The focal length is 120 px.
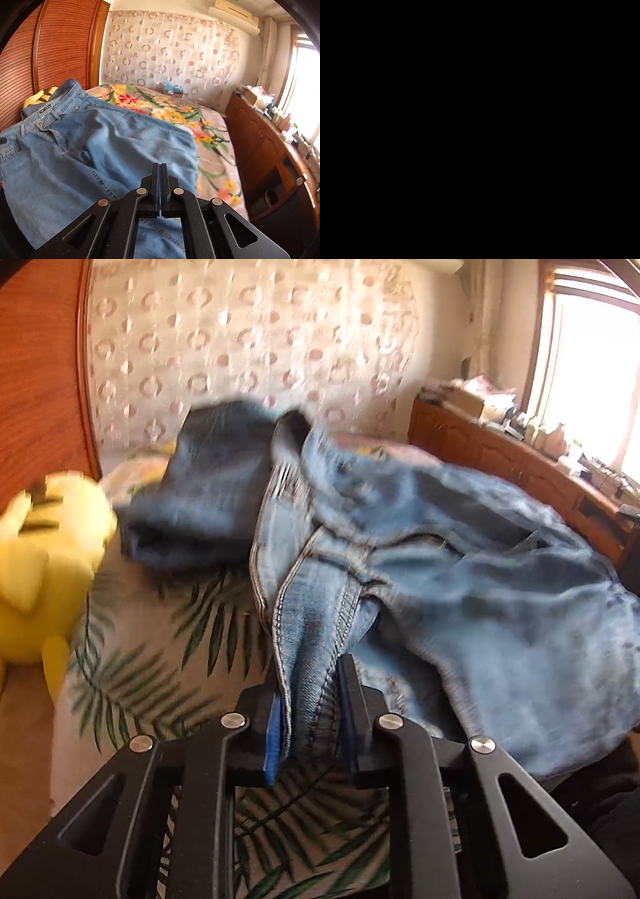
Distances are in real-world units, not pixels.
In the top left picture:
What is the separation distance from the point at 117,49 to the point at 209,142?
207.3 cm

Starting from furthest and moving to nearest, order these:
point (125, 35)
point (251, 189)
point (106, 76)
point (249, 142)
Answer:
point (106, 76) → point (125, 35) → point (249, 142) → point (251, 189)

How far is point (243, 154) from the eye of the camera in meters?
1.266

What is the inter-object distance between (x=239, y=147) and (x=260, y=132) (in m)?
0.377

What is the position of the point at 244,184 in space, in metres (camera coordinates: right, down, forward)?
(0.969, 0.493, 1.104)

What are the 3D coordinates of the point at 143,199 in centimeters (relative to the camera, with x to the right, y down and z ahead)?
(-0.8, 3.9, 7.8)

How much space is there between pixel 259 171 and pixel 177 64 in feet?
5.969

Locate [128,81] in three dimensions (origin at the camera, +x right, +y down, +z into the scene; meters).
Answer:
(-0.476, -0.989, 1.989)

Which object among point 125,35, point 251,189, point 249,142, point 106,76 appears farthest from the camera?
point 106,76

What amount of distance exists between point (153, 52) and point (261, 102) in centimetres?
171.0

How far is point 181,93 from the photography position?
1818 millimetres

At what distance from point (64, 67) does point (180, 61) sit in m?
1.608

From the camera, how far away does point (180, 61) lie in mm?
1695

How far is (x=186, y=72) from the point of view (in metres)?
1.772

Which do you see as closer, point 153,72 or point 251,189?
point 251,189

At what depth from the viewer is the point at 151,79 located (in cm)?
191.9

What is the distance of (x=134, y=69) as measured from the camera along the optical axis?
1857mm

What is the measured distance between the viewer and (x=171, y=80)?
74.26 inches

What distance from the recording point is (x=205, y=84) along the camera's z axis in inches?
70.08

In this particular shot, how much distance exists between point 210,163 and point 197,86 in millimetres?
1614

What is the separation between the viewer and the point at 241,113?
1465mm

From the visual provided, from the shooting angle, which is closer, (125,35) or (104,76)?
(125,35)

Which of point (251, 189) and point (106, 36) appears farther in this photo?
point (106, 36)
